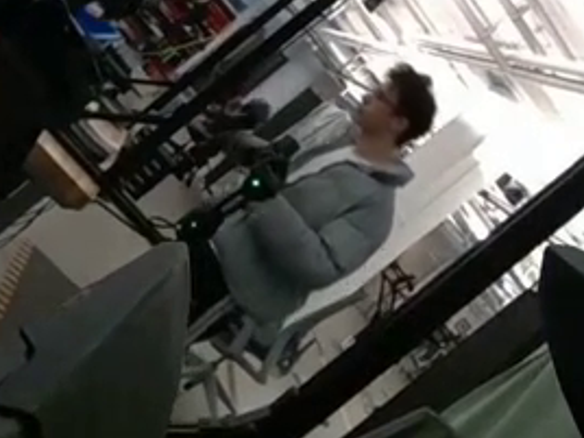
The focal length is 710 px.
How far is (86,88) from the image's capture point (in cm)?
48.4

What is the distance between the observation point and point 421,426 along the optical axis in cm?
252.4

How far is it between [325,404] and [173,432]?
161 millimetres

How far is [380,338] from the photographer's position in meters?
0.756

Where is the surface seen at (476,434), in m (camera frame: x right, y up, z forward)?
(0.752, -0.871, 2.923)

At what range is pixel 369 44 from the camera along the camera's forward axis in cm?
534.9

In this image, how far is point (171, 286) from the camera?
0.093 m

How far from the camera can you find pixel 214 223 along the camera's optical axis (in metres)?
2.067

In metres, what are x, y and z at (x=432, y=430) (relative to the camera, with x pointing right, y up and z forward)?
(0.489, -0.726, 2.493)

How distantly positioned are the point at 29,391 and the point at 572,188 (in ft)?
2.411

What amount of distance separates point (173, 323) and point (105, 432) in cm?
2.2

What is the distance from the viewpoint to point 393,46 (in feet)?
17.492

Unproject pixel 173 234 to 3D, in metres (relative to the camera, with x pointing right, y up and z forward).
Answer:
(-0.347, -0.041, 2.106)

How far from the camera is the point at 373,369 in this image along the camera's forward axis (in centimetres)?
76.3

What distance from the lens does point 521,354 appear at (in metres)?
3.200

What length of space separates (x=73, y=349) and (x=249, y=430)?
728 millimetres
